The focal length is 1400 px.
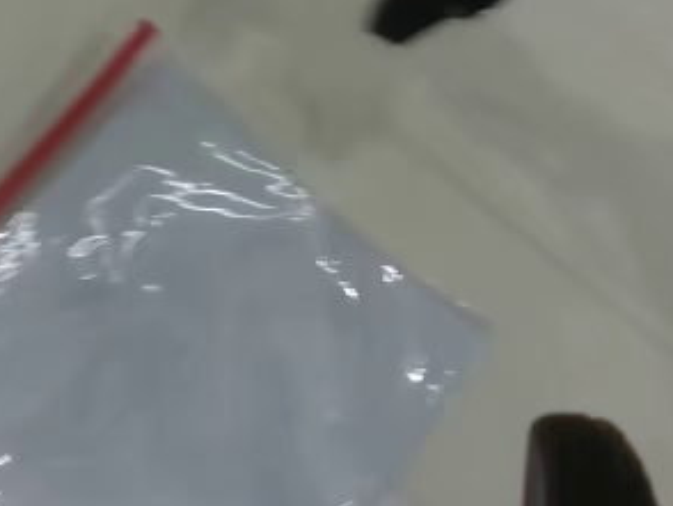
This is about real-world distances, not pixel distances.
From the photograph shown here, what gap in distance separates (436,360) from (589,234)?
0.121 m

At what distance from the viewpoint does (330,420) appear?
664mm

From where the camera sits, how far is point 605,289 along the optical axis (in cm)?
74.4

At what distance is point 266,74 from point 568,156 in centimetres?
17.4

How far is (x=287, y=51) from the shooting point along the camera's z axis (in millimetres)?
731

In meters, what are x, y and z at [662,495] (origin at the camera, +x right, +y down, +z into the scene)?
(0.161, 0.120, 0.706)

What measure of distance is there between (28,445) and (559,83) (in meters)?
0.362

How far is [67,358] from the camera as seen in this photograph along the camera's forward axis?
631 mm

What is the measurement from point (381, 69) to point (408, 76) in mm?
16

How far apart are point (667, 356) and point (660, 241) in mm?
66

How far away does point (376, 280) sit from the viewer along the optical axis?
70.5cm

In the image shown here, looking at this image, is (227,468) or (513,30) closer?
(227,468)

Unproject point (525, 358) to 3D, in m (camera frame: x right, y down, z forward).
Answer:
(0.095, 0.053, 0.710)

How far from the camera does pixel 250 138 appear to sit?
70.8cm

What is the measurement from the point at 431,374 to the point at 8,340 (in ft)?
0.675

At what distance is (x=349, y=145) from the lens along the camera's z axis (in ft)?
2.371

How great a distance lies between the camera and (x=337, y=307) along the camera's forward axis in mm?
691

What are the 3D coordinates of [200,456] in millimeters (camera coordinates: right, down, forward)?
(-61, 92, 634)

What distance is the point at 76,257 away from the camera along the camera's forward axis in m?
0.653
